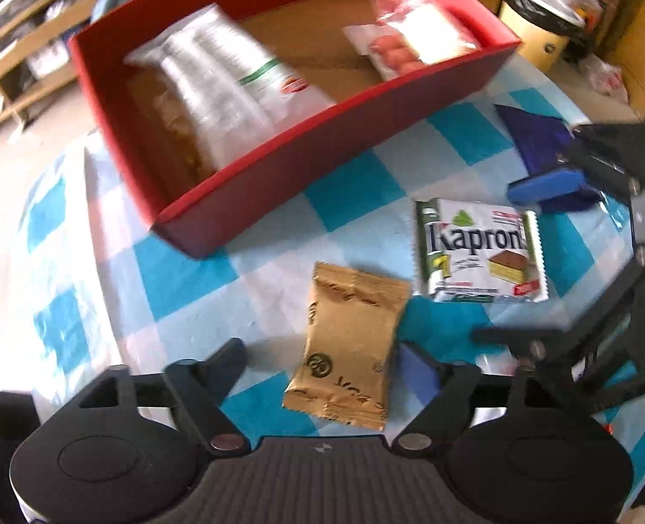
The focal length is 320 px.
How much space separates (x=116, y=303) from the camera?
0.164 m

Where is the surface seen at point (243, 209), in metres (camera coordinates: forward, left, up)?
(0.153, 0.039, 0.026)

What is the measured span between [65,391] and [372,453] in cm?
20.4

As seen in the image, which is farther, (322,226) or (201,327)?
(322,226)

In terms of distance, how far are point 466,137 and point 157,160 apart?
0.691 ft

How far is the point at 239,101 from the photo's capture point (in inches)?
5.50

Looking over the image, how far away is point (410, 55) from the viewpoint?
20.1cm

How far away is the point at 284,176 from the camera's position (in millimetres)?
151

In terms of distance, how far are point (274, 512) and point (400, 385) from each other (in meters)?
0.120

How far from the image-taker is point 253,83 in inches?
5.61

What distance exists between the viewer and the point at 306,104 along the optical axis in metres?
0.146

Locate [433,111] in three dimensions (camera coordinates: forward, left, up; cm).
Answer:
(20.5, -8.1, 11.1)

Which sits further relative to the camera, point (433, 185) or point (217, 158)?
point (433, 185)

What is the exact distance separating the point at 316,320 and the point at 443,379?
0.070 metres

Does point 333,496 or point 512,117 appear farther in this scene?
point 512,117

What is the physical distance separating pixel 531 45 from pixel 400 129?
851 mm

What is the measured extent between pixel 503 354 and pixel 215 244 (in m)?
0.170

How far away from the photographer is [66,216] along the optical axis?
0.187 metres

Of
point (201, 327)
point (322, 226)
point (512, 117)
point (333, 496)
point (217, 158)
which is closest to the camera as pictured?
point (333, 496)

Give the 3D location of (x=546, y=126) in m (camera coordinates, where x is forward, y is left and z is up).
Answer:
(0.198, -0.185, 0.115)

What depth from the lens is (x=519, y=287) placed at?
147mm

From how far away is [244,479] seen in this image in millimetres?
47

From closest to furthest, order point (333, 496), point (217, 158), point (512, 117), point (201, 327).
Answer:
point (333, 496)
point (217, 158)
point (201, 327)
point (512, 117)
